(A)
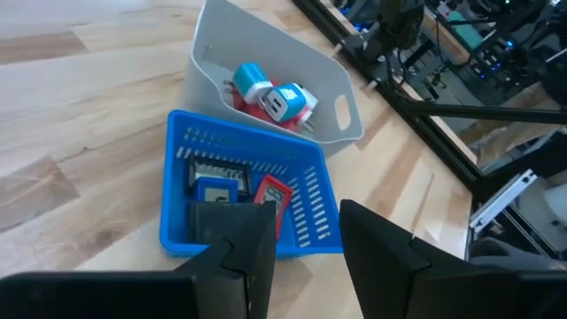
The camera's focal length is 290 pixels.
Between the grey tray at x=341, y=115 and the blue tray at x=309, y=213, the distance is 15 centimetres.
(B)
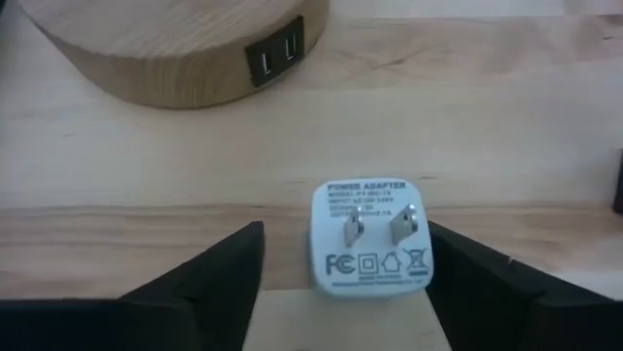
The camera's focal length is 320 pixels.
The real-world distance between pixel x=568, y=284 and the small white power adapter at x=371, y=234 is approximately 4 centimetres.
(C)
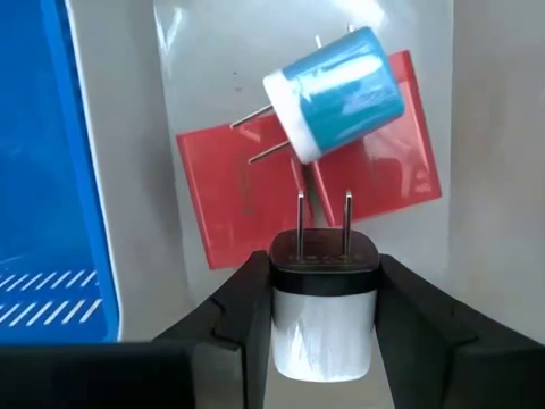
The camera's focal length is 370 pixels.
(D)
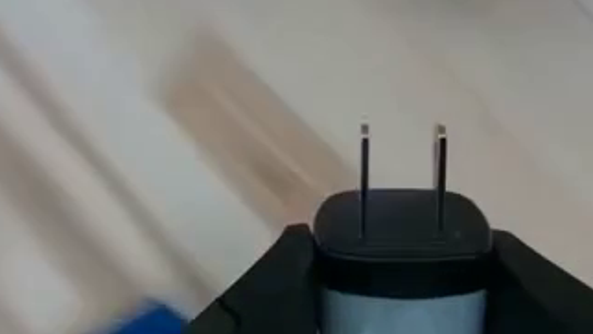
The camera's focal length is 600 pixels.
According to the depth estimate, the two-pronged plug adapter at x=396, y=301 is 9 centimetres from the camera.
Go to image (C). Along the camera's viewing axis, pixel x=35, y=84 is 17 centimetres out.
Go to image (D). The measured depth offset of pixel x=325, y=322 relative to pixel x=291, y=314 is 2 centimetres.
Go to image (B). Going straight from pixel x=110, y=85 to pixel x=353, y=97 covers 11 centimetres.
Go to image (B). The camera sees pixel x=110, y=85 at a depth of 13 centimetres.
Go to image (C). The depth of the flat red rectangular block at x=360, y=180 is 14 centimetres.
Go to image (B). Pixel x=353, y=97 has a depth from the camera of 15 centimetres.
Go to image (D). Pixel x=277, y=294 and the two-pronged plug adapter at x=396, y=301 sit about 2 centimetres from each other.
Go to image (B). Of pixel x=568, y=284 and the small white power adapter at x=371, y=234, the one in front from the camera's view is pixel x=568, y=284.
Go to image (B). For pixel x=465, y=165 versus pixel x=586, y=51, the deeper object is pixel x=586, y=51.
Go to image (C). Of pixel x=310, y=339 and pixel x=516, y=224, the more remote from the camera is pixel x=516, y=224.
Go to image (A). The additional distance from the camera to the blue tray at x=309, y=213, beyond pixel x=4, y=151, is 8 centimetres.
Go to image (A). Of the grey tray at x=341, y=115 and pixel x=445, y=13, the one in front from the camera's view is the grey tray at x=341, y=115.
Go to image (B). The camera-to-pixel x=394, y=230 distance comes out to 8 centimetres.
